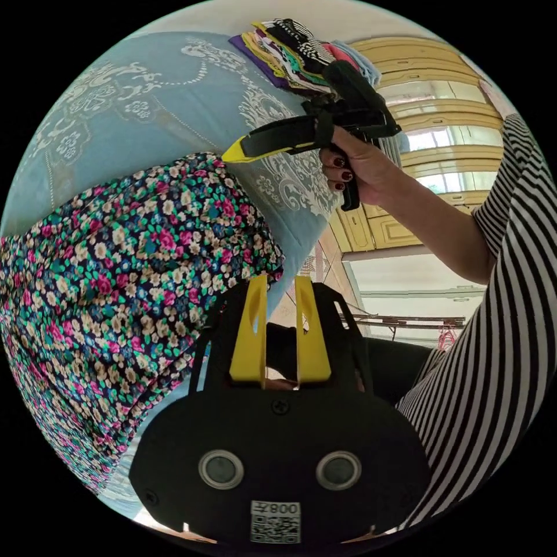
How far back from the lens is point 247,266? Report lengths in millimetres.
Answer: 223 millimetres
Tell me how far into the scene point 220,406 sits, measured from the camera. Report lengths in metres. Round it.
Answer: 0.04 metres
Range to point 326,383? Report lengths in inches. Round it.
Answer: 2 inches
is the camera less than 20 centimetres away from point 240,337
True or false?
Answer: true
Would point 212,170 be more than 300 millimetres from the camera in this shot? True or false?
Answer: false
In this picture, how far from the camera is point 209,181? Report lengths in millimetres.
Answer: 178 millimetres
